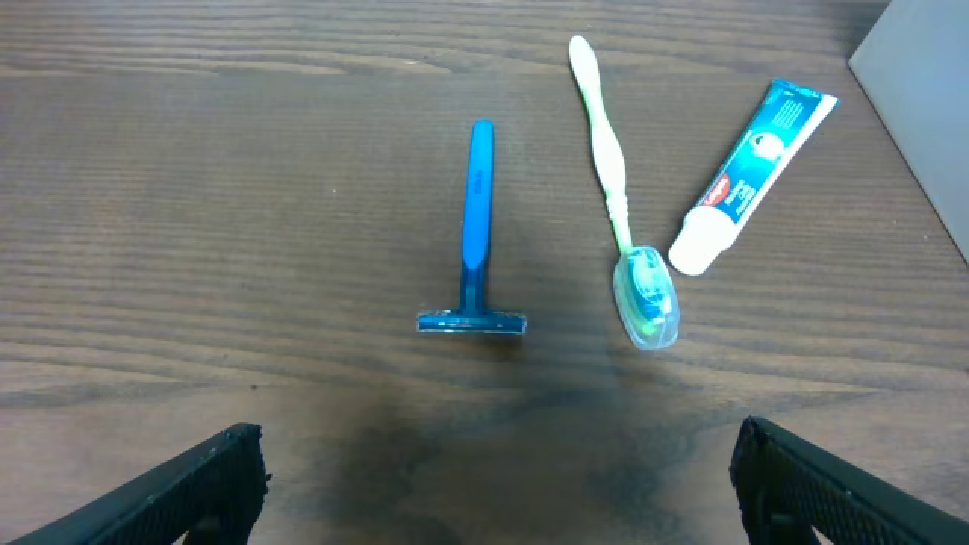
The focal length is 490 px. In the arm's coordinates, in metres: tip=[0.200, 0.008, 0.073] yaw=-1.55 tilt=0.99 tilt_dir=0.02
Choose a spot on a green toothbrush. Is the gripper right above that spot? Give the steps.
Green toothbrush: pixel (644, 289)
Going straight down, the gripper lands at: (485, 498)
Offset right in the picture ≈ 0.059 m
Offset up in the picture ≈ 0.070 m
Picture right, in the arm's axes = (cos(yaw), sin(yaw)) = (cos(-1.55), sin(-1.55)) = (0.021, -1.000)
Picture up, in the arm's axes = (-sin(yaw), cos(yaw)) = (1.000, 0.021)
Move = offset right * picture right + offset up * picture up = 0.059 * (0.021, -1.000) + 0.070 * (1.000, 0.021) = (0.071, -0.058) m
Target = tip + move = (0.200, 0.008) + (0.071, -0.058) = (0.271, -0.050) m
Distance to move = sqrt(0.071^2 + (-0.058)^2) = 0.092 m
Lined up (within 0.02 m)? 0.092 >= 0.02, so no
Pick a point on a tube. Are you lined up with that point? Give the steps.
Tube: pixel (795, 108)
Going straight down, the gripper lands at: (485, 498)
Offset right in the picture ≈ 0.152 m
Offset up in the picture ≈ 0.174 m
Picture right, in the arm's axes = (cos(yaw), sin(yaw)) = (cos(-1.55), sin(-1.55)) = (0.021, -1.000)
Picture up, in the arm's axes = (-sin(yaw), cos(yaw)) = (1.000, 0.021)
Move = offset right * picture right + offset up * picture up = 0.152 * (0.021, -1.000) + 0.174 * (1.000, 0.021) = (0.177, -0.148) m
Target = tip + move = (0.200, 0.008) + (0.177, -0.148) = (0.377, -0.140) m
Distance to move = sqrt(0.177^2 + (-0.148)^2) = 0.231 m
Lined up (within 0.02 m)? 0.231 >= 0.02, so no
